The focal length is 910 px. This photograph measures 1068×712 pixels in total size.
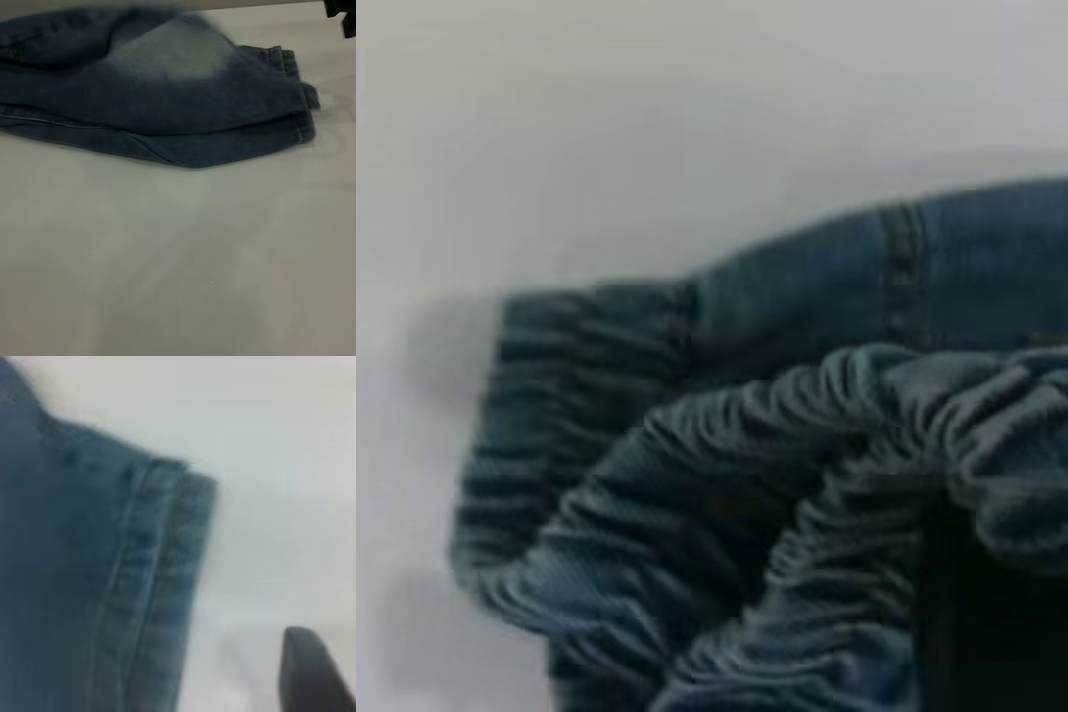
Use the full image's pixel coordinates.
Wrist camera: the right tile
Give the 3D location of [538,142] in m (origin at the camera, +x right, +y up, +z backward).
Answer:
(-0.044, 0.055, -0.232)

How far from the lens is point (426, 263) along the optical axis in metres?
0.225

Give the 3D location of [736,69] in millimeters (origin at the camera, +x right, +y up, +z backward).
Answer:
(6, 76, -243)

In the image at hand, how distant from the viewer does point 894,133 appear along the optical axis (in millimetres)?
248

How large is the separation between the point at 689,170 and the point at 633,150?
0.015 meters

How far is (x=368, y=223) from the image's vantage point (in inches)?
8.81

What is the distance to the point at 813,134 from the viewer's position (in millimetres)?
244

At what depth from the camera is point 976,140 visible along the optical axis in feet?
0.824

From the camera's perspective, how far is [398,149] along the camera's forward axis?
22.7 centimetres

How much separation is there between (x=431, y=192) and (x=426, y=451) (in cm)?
6.4

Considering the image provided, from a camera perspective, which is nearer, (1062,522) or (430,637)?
(1062,522)

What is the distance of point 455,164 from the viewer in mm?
229

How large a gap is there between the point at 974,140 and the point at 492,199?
13.0 centimetres

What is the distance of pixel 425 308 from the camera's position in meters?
0.224

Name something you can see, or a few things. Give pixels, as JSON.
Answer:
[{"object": "gathered waistband", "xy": [706, 489]}]

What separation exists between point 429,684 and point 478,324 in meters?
0.086

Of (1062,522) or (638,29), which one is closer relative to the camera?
(1062,522)
